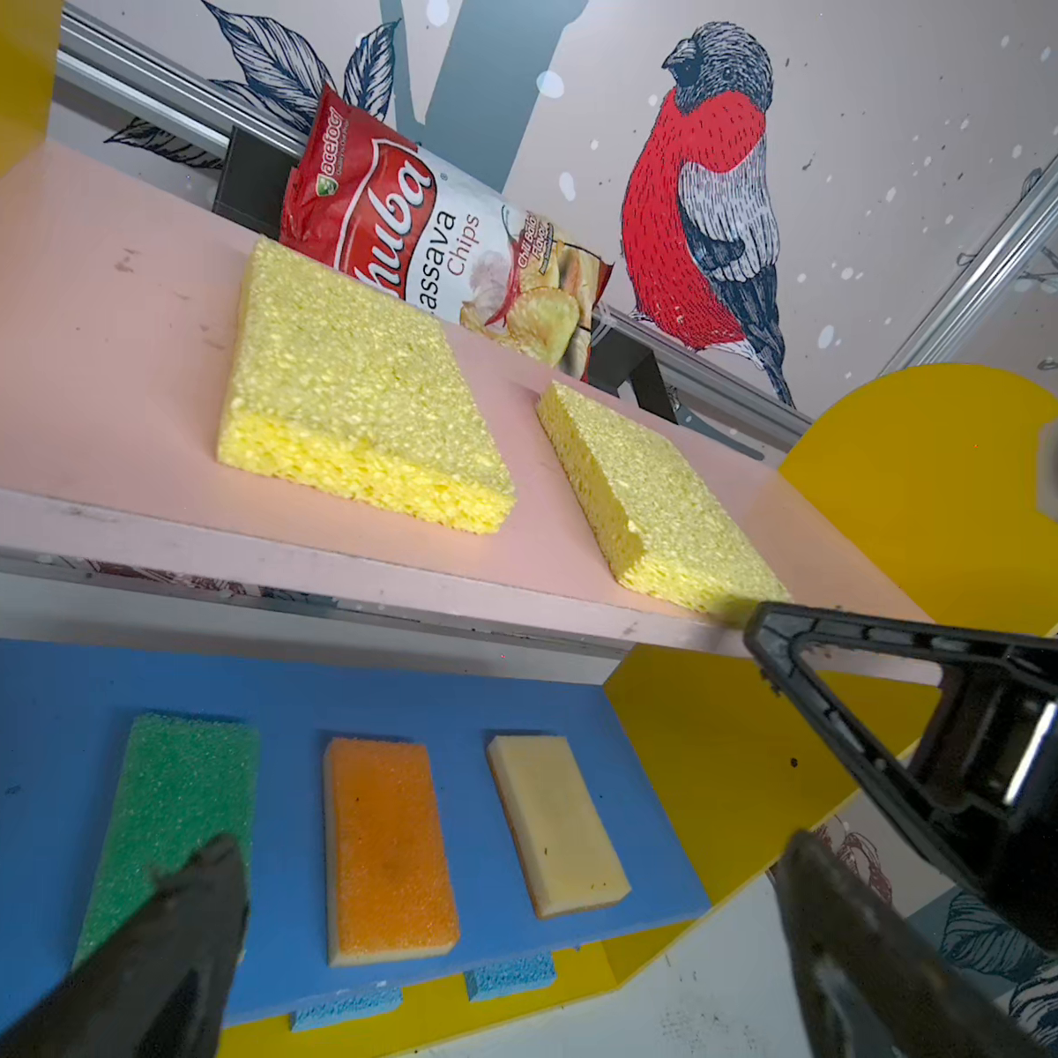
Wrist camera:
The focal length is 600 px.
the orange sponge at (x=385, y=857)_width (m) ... 0.07
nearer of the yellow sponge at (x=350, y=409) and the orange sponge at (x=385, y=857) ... yellow sponge
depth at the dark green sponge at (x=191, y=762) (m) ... 0.33
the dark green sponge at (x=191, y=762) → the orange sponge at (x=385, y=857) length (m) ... 0.12
